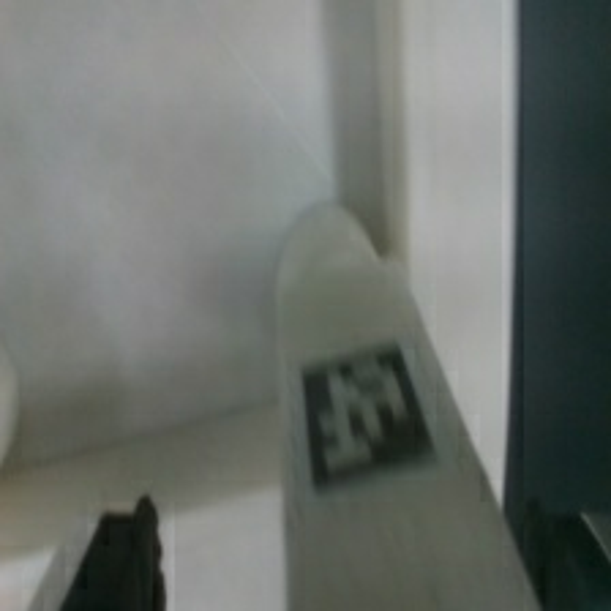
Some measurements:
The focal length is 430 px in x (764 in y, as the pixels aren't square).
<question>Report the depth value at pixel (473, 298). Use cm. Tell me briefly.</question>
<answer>Somewhere near 11.2cm.</answer>
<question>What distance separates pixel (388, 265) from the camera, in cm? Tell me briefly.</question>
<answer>Estimated at 11.9cm.</answer>
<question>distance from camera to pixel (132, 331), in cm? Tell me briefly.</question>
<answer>Depth: 13.0cm.</answer>
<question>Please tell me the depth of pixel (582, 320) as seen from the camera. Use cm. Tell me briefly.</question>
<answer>Around 15.0cm.</answer>
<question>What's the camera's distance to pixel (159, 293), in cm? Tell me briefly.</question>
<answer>Close to 12.9cm.</answer>
